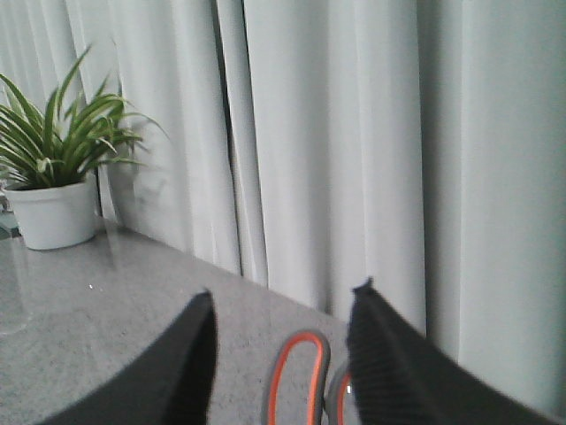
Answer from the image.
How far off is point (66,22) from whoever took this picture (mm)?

Around 1023 mm

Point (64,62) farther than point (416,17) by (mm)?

Around 607 mm

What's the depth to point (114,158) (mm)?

Around 939 mm

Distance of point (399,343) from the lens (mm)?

Around 82 mm

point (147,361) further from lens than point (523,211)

Nope

